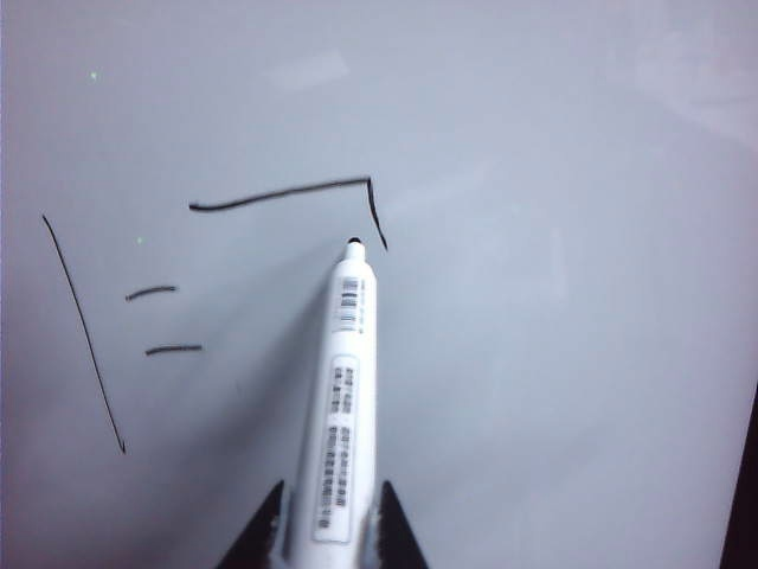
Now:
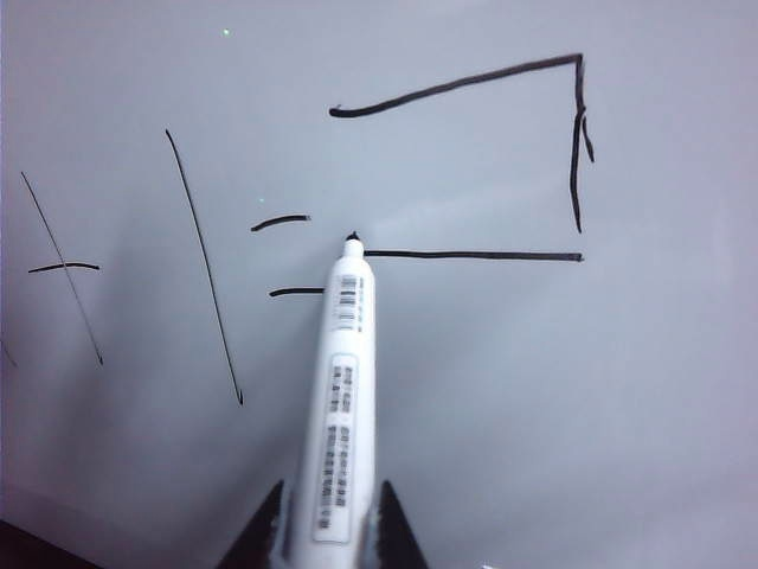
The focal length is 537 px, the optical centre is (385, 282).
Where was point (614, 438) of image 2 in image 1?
[429, 449]
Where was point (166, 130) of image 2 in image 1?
[43, 216]
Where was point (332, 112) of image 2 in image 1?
[191, 206]
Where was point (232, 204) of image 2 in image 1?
[107, 277]
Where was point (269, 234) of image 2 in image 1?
[142, 302]
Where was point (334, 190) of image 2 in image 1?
[197, 266]
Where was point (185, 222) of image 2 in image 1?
[63, 293]
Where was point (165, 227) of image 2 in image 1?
[43, 297]
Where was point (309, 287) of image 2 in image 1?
[183, 345]
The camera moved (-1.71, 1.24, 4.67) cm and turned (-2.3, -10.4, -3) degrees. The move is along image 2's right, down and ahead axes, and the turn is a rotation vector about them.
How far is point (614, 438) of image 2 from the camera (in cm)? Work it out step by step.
Same point in image 1: (429, 449)
Lens distortion: small
Corrected for the turn = (429, 449) rotated by (2.3, 10.4, 3) degrees = (520, 435)
Shift in x = 520 - 614 = -94 px
Pixels from centre = 520 - 385 = 135 px
Depth = (focal length · move right - pixels from centre · move ahead) / shift = (537 · (-1.71) - 135 · 4.67) / (-94) = (-918.27 - 630.45) / (-94) = -1548.72 / (-94) = 16.5 cm
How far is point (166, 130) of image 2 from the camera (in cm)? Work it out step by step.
Same point in image 1: (43, 216)
Lens distortion: small
Corrected for the turn = (43, 216) rotated by (2.3, 10.4, 3) degrees = (169, 187)
Shift in y = 187 - 130 = 57 px
Pixels from centre = 187 - 282 = -95 px
Depth = (focal length · move down - pixels from centre · move ahead) / shift = (537 · 1.24 - (-95) · 4.67) / 57 = (665.88 - (-443.65)) / 57 = 1109.53 / 57 = 19.5 cm
